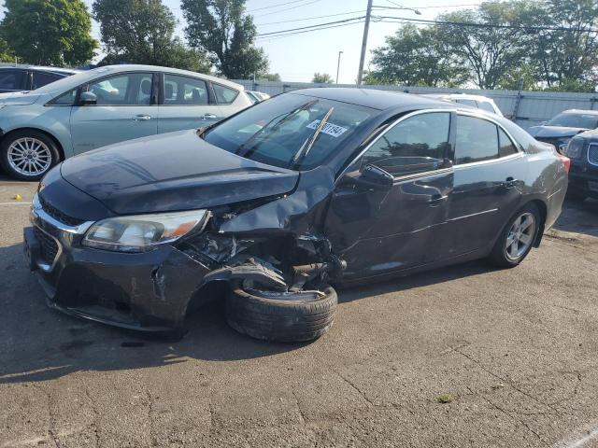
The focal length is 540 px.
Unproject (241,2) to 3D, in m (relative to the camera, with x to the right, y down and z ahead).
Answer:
(-5.10, -19.71, 47.88)

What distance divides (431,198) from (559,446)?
6.48ft

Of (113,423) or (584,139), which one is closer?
(113,423)

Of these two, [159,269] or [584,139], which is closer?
[159,269]

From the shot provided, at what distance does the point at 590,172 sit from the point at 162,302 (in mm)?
7357

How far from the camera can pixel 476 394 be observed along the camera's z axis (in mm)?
3139

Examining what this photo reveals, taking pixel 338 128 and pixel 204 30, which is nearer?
pixel 338 128

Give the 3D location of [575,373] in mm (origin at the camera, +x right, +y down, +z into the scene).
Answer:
(1785, 969, 3484)

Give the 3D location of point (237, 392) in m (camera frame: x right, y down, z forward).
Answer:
(-0.33, 0.90, 2.89)

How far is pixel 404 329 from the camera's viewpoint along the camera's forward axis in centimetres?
385

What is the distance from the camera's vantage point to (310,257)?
361 cm

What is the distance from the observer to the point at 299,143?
3.95 meters

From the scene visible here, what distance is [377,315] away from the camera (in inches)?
159

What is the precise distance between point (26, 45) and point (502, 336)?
41.6m

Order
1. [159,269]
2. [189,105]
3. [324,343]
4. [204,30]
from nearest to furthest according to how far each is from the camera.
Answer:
[159,269]
[324,343]
[189,105]
[204,30]

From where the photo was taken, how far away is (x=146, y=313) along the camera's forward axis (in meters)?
3.08

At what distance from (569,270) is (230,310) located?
12.7 feet

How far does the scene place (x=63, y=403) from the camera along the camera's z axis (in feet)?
8.61

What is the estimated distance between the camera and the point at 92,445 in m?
2.36

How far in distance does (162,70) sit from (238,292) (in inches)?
210

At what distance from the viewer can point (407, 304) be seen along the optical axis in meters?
4.28

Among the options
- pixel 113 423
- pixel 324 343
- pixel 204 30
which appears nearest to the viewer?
pixel 113 423

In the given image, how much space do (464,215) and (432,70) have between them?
50328 millimetres
